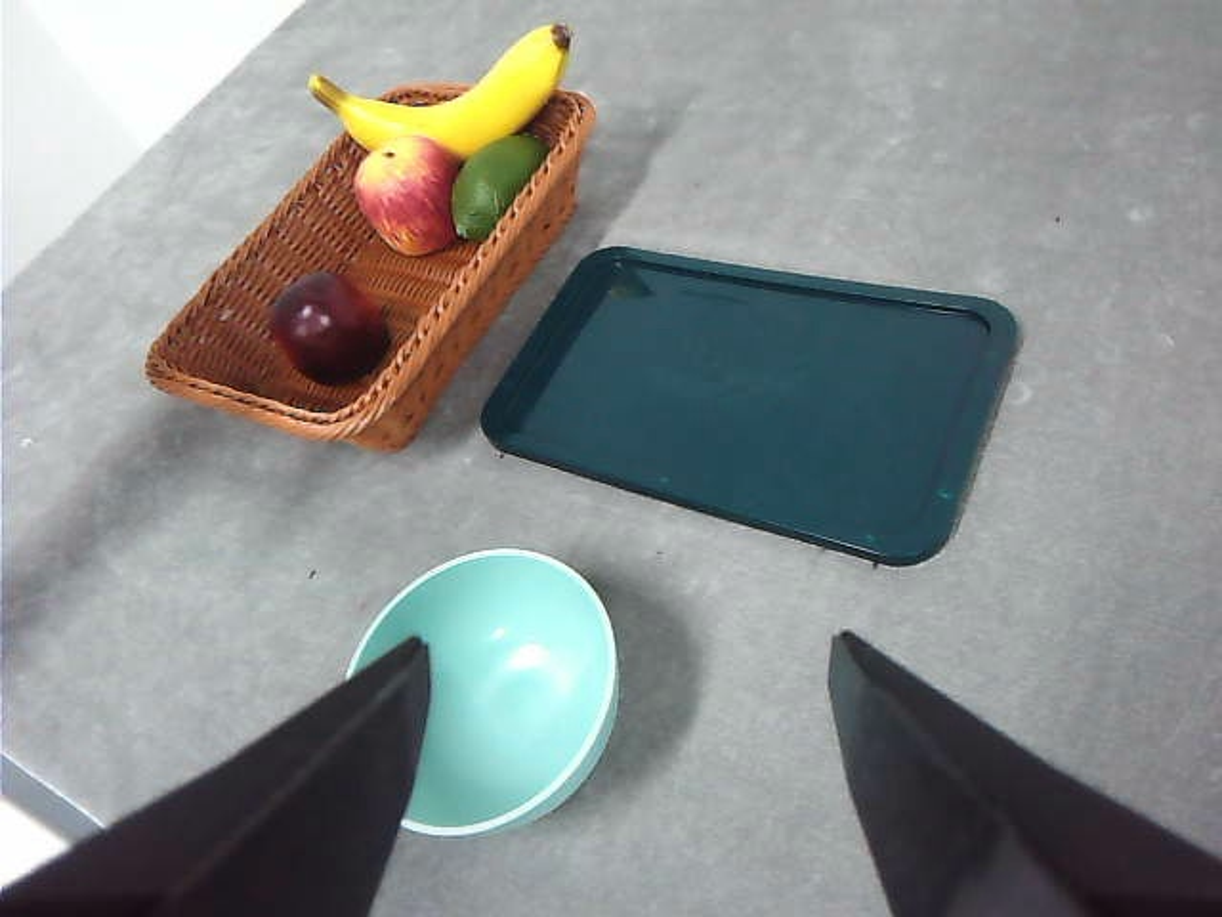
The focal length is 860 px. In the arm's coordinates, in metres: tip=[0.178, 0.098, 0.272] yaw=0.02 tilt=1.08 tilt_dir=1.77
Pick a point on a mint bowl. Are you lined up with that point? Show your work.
Mint bowl: pixel (493, 690)
Spot straight below the gripper: below the image
Gap right in the image ≈ -0.142 m
Gap up in the image ≈ 0.116 m
Image right, in the arm's axes = (cos(yaw), sin(yaw)) = (cos(0.02), sin(0.02)) = (1.000, 0.020)
Image up, in the arm's axes = (-sin(yaw), cos(yaw)) = (-0.020, 1.000)
Move = gap right × image right + gap up × image up = -0.142 × (1.000, 0.020) + 0.116 × (-0.020, 1.000) = (-0.144, 0.113) m
Goal = tip + move = (0.178, 0.098) + (-0.144, 0.113) = (0.034, 0.211) m
Distance to move = √((-0.144)² + 0.113²) = 0.183 m
Lined up (within 0.02 m)? 0.183 ≥ 0.02, so no
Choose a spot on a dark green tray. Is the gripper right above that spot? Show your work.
Dark green tray: pixel (755, 392)
Spot straight below the gripper: below the image
Gap right in the image ≈ -0.003 m
Gap up in the image ≈ 0.265 m
Image right, in the arm's axes = (cos(yaw), sin(yaw)) = (cos(0.02), sin(0.02)) = (1.000, 0.020)
Image up, in the arm's axes = (-sin(yaw), cos(yaw)) = (-0.020, 1.000)
Move = gap right × image right + gap up × image up = -0.003 × (1.000, 0.020) + 0.265 × (-0.020, 1.000) = (-0.008, 0.265) m
Goal = tip + move = (0.178, 0.098) + (-0.008, 0.265) = (0.170, 0.363) m
Distance to move = √((-0.008)² + 0.265²) = 0.265 m
Lined up (within 0.02 m)? 0.265 ≥ 0.02, so no
